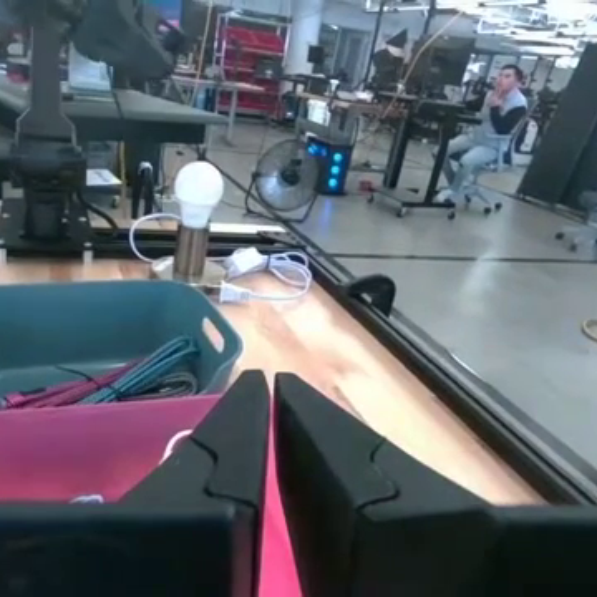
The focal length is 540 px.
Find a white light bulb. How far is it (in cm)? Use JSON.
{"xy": [198, 181], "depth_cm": 61.5}
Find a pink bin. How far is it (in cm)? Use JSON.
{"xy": [47, 455], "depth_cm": 32.6}
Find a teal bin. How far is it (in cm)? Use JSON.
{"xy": [25, 330], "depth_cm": 45.5}
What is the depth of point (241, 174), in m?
3.80
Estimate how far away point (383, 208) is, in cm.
457.3
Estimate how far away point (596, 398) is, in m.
2.20
